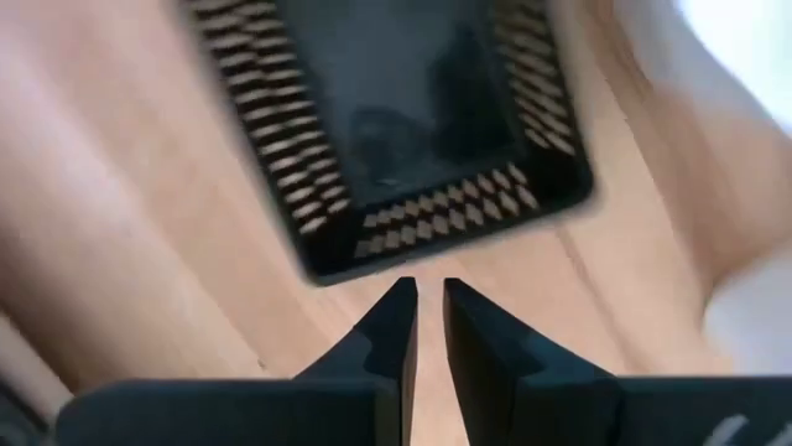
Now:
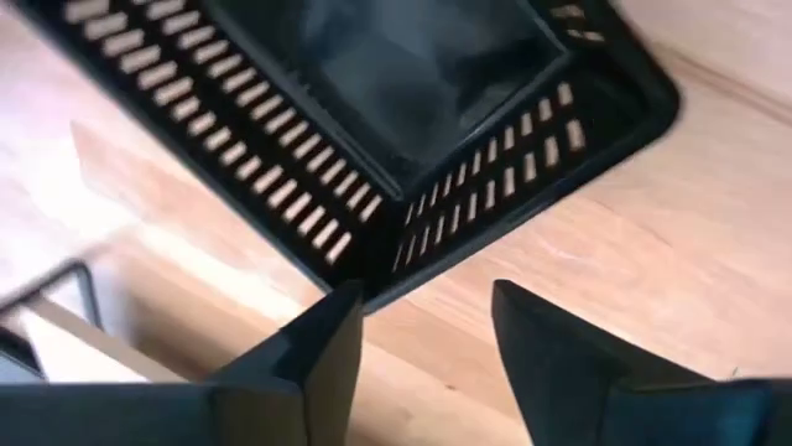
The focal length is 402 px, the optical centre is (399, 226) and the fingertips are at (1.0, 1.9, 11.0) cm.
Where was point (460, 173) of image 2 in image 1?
[420, 201]
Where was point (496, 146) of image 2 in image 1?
[455, 190]
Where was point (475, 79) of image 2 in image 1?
[451, 145]
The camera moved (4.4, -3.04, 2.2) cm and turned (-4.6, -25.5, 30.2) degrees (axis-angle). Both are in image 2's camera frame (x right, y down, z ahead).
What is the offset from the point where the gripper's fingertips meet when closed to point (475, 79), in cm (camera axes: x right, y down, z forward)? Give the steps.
In image 1: (451, 145)
Lens distortion: small
With the camera's turn undone = (451, 145) rotated by (4.6, 25.5, -30.2) degrees = (582, 28)
Disparity in x = 582 - 475 = 107 px
Pixels from centre = 582 - 399 = 183 px
Depth = (focal length * move right - pixels from centre * move ahead) / disparity = (402 * 4.4 - 183 * 2.2) / 107 = (1768.8 - 402.6) / 107 = 1366.2 / 107 = 12.8 cm
Right of the camera = (x - centre x) * depth / focal length = (475 - 399) * 12.8 / 402 = 2.4 cm
Down from the camera = (y - centre y) * depth / focal length = (79 - 226) * 12.8 / 402 = -4.7 cm
Offset = (right, down, depth) - fingertips = (2.4, -4.7, 12.8) - (1.0, 1.9, 11.0) = (1.4, -6.6, 1.8) cm
Is that point where the fingertips would close? no
